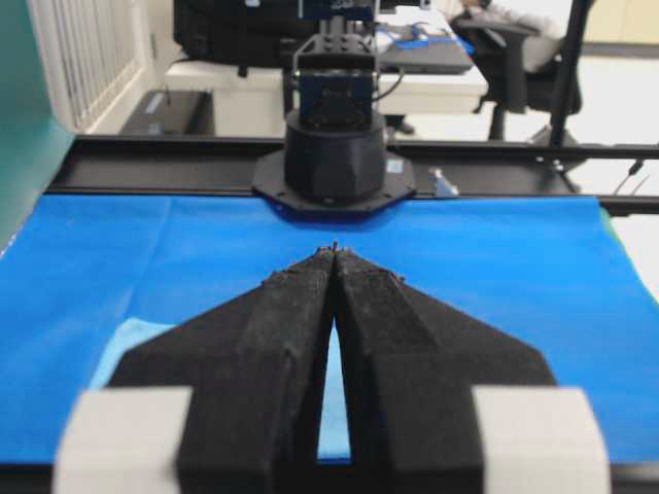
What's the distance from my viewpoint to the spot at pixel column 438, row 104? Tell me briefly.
The z-distance from the camera to the spot at pixel column 438, row 104 is 133.5 cm.
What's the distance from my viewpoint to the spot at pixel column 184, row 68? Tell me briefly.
The z-distance from the camera to the spot at pixel column 184, row 68 is 147.0 cm.
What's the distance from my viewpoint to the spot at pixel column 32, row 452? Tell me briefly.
The z-distance from the camera to the spot at pixel column 32, row 452 is 8.8 cm.
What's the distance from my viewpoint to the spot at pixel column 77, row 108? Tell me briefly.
The z-distance from the camera to the spot at pixel column 77, row 108 is 117.0 cm.
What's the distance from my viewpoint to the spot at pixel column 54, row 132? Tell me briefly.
The z-distance from the camera to the spot at pixel column 54, row 132 is 87.5 cm.
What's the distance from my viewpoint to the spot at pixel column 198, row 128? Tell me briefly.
The z-distance from the camera to the spot at pixel column 198, row 128 is 136.6 cm.
